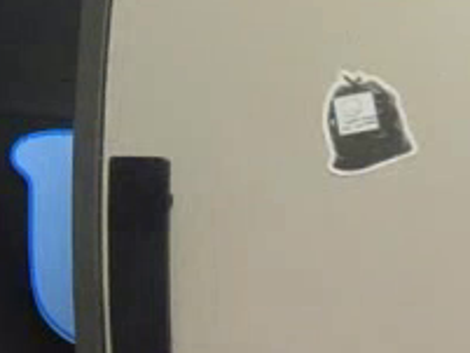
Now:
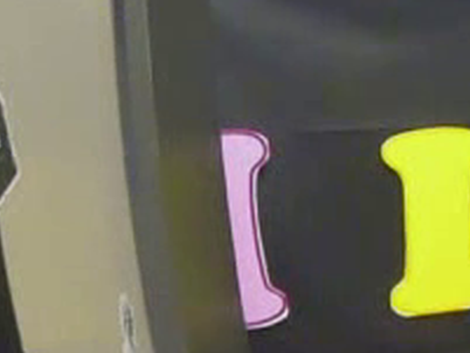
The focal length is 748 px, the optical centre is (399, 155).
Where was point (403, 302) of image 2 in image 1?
out of view
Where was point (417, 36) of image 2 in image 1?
out of view
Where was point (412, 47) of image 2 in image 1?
out of view
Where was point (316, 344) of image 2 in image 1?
out of view
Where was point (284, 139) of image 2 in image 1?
out of view
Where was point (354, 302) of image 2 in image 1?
out of view
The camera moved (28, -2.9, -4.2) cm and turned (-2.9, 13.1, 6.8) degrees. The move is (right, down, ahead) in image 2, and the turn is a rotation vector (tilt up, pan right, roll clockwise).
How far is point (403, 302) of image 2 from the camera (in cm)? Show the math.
In image 1: out of view, so can't triangulate
Estimated depth ≈ 110.4 cm
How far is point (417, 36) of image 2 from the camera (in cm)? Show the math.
In image 1: out of view, so can't triangulate
Estimated depth ≈ 110.2 cm
